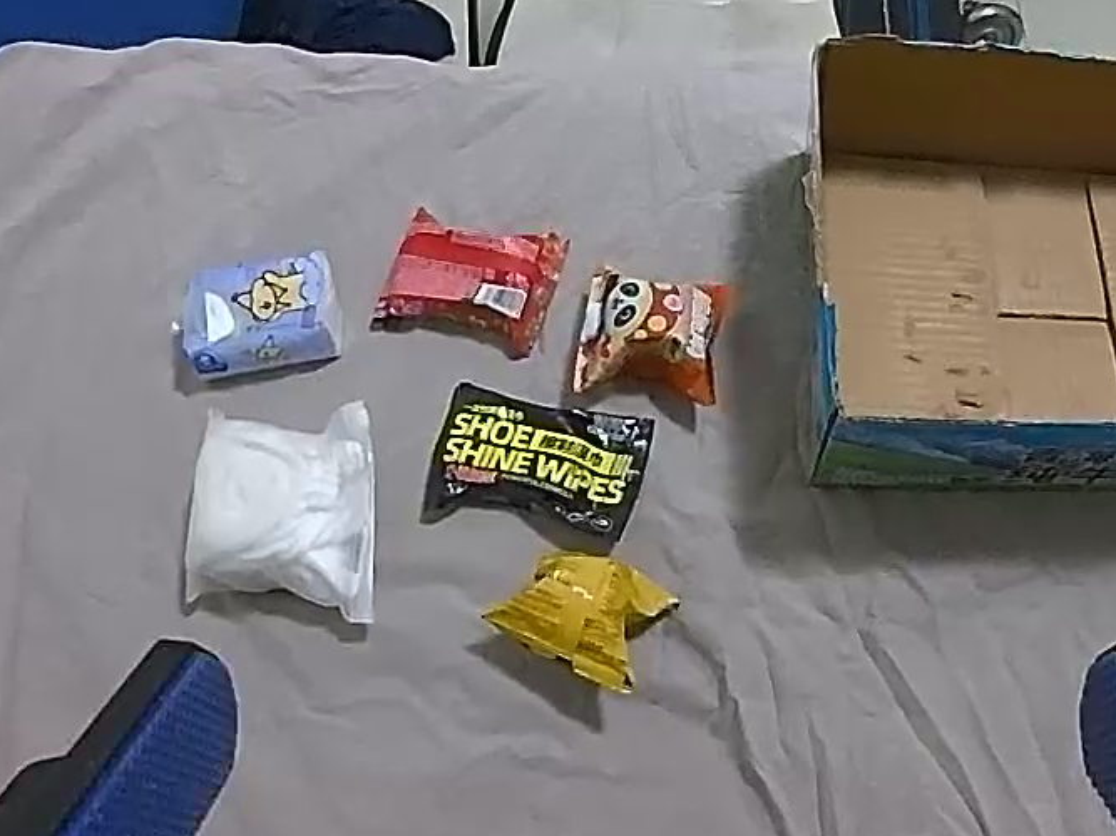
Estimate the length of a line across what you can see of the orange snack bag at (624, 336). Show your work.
Actual span ≈ 8.1 cm
Opposite edges: (577, 333), (713, 343)
Span in the image = sqrt((713 - 577)^2 + (343 - 333)^2) = 136 px
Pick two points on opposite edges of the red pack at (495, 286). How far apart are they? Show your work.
Actual span ≈ 10.9 cm
Opposite edges: (391, 263), (553, 300)
Span in the image = sqrt((553 - 391)^2 + (300 - 263)^2) = 166 px
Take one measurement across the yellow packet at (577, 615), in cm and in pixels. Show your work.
Actual span ≈ 6.0 cm
Opposite edges: (554, 659), (608, 558)
Span in the image = sqrt((608 - 554)^2 + (659 - 558)^2) = 115 px
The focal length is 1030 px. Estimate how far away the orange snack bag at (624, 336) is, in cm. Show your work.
Depth = focal length * actual span / span in the image = 1030 * 8.1 / 136 = 61.3 cm
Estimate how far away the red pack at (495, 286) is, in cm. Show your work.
Depth = focal length * actual span / span in the image = 1030 * 10.9 / 166 = 67.6 cm
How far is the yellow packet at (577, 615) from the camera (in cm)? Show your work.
Depth = focal length * actual span / span in the image = 1030 * 6.0 / 115 = 53.7 cm
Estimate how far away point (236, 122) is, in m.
0.730
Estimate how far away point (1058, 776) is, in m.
0.500
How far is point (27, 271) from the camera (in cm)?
65.9
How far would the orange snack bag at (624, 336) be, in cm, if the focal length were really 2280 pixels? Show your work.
Depth = focal length * actual span / span in the image = 2280 * 8.1 / 136 = 135.8 cm
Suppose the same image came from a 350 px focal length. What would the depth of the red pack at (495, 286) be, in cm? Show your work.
Depth = focal length * actual span / span in the image = 350 * 10.9 / 166 = 23.0 cm
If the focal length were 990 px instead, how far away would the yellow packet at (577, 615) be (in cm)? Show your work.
Depth = focal length * actual span / span in the image = 990 * 6.0 / 115 = 51.7 cm
